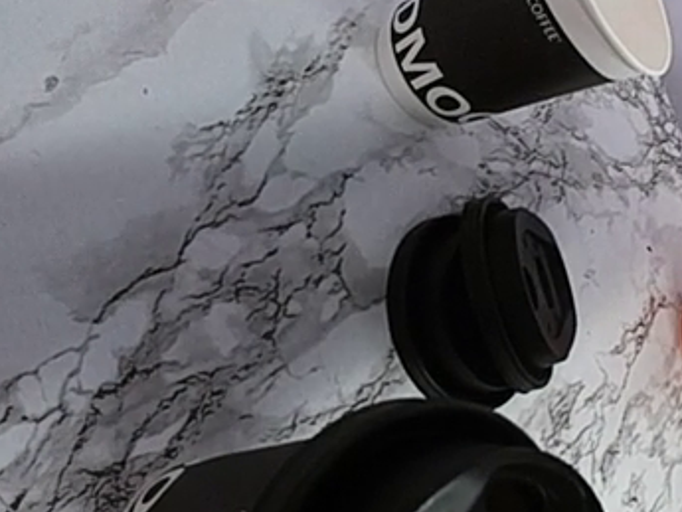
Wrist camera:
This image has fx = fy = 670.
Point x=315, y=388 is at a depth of 23.7 cm.
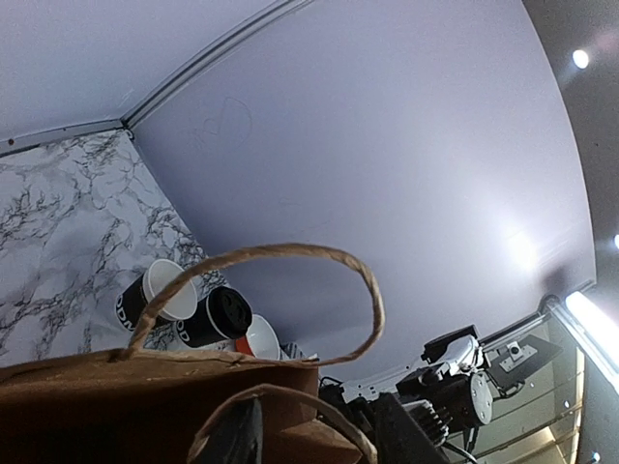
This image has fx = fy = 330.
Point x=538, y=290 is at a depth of 78.9 cm.
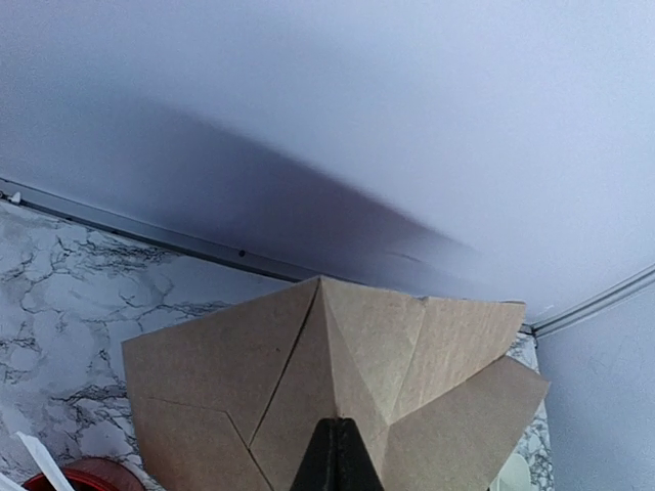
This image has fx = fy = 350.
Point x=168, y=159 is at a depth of 33.5 cm.
